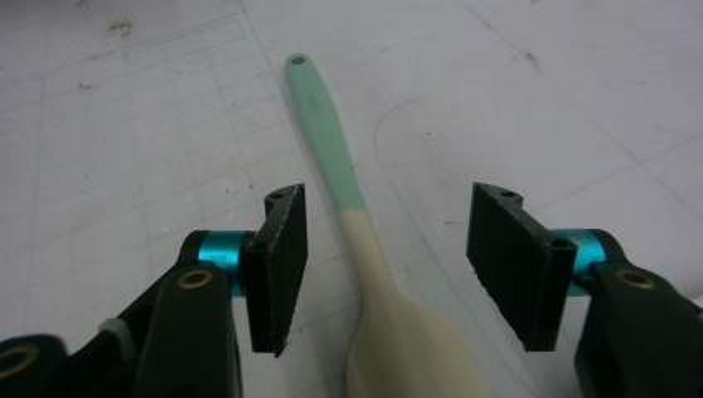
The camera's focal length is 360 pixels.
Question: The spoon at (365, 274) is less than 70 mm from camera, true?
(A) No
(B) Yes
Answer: A

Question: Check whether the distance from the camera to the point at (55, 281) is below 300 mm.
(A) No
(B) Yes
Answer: B

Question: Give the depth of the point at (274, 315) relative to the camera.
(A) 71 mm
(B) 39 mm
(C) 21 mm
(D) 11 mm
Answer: A

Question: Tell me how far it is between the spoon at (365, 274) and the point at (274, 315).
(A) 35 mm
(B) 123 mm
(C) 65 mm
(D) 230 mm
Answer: C

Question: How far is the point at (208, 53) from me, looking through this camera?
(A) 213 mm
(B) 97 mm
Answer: A

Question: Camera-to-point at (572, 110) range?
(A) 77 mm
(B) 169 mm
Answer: B

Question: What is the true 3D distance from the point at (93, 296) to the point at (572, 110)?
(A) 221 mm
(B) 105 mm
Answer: A

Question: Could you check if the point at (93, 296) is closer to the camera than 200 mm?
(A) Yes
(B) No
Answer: A

